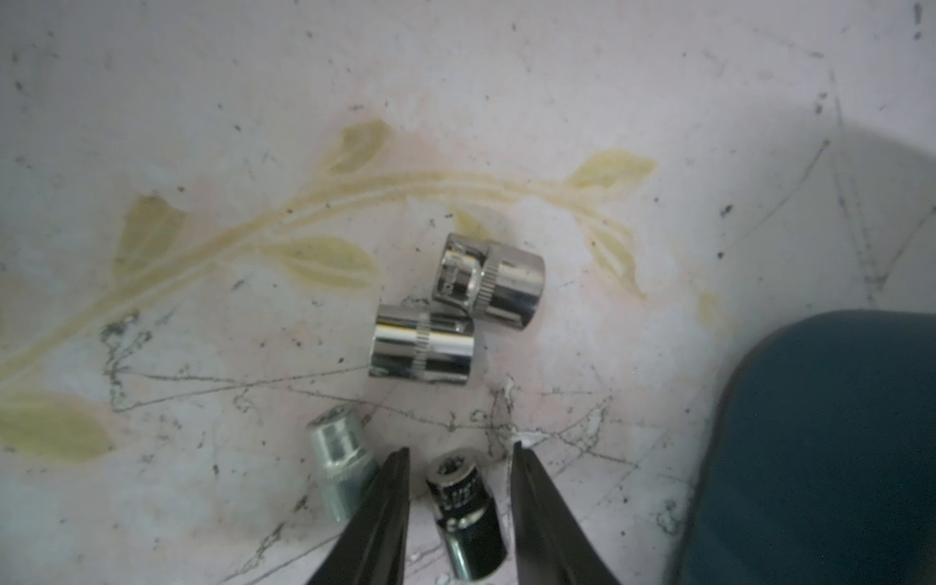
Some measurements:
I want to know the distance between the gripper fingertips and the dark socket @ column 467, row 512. Approximately 1.0 centimetres.
